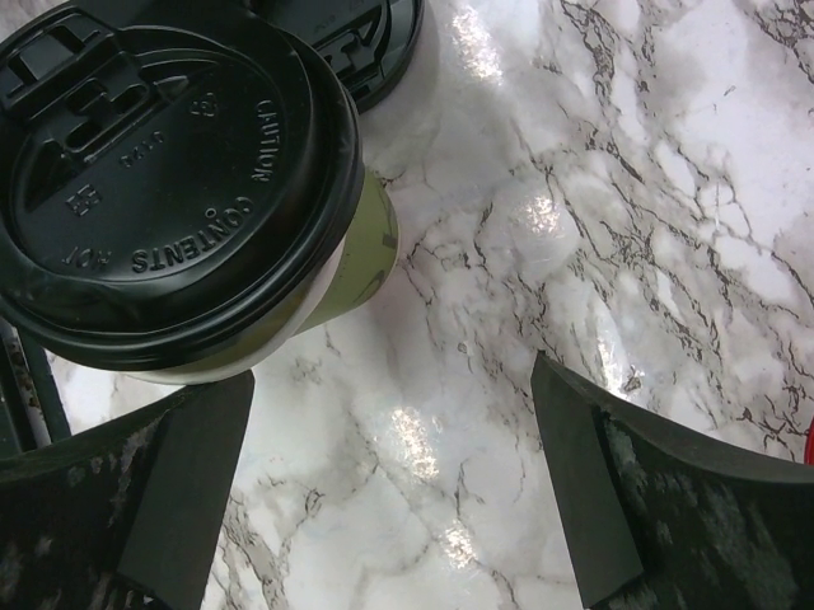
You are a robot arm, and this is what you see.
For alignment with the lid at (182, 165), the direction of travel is left.
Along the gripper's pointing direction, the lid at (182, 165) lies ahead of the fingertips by 0.7 cm.
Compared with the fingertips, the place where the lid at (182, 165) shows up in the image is higher.
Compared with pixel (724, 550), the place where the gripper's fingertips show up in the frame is higher.
